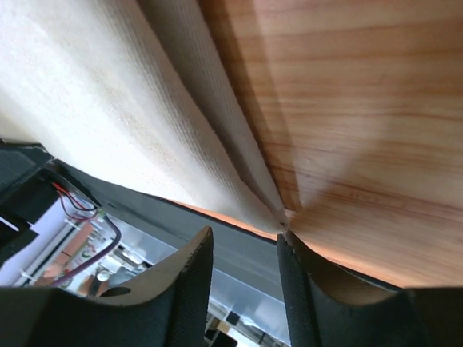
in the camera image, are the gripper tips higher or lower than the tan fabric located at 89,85 Lower.
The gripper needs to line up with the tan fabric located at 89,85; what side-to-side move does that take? Left: 5.0 centimetres.
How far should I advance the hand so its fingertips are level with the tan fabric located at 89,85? 0.8 centimetres.
